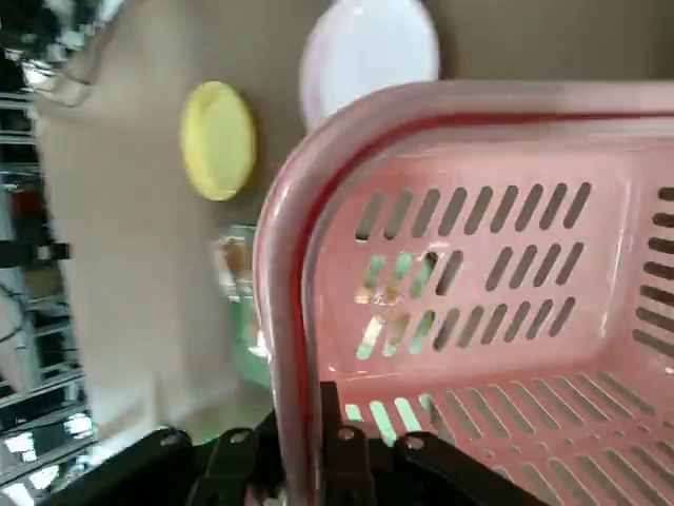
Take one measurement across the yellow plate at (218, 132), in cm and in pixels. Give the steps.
Physical size ≈ 18.0 cm
Endpoints: (218, 82), (218, 199)
Size in the image = 199 − 82 = 117 px
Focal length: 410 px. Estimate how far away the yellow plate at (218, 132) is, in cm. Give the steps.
Depth = focal length × physical size ÷ size in the image = 410 × 18.0 ÷ 117 = 63.1 cm
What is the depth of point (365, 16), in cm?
43.4
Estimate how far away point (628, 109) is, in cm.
9.5
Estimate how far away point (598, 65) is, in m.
0.318
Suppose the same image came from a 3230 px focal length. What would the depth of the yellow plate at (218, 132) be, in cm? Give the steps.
Depth = focal length × physical size ÷ size in the image = 3230 × 18.0 ÷ 117 = 496.9 cm
